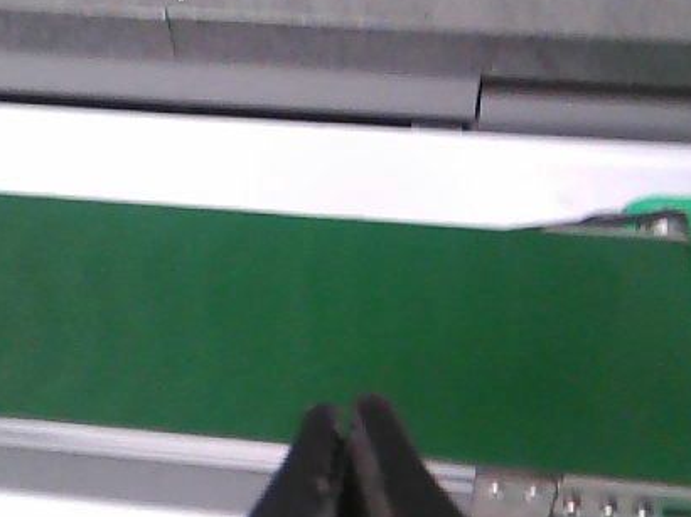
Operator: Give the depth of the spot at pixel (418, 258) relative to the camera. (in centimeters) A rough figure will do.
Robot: 44
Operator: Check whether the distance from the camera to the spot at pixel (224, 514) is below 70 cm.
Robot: Yes
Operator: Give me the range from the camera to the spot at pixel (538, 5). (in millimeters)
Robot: 575
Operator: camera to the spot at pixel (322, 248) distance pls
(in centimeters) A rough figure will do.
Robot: 44
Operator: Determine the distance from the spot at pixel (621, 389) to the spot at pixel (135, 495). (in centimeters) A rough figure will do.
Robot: 24
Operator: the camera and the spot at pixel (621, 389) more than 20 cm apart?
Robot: Yes
